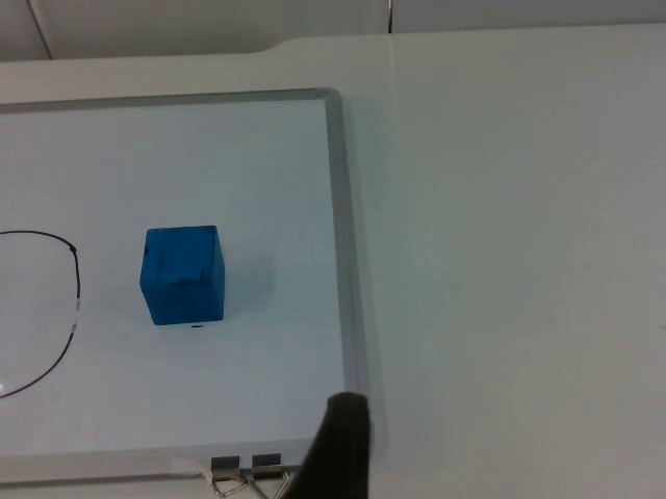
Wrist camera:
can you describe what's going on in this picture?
a whiteboard with a grey frame is lying on a plain pale surface, with a blue cube sitting on it and a curved black line drawn at the left. a couple of metal-handled clips are at the bottom edge, and a dark blurry shape pokes in from below, probably part of the gripper.

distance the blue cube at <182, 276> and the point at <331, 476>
345 millimetres

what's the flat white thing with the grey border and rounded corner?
a whiteboard

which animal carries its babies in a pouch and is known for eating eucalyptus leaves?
a koala

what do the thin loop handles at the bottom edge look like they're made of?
metal wire

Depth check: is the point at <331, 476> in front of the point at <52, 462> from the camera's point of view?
yes

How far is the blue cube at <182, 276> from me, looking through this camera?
417 millimetres

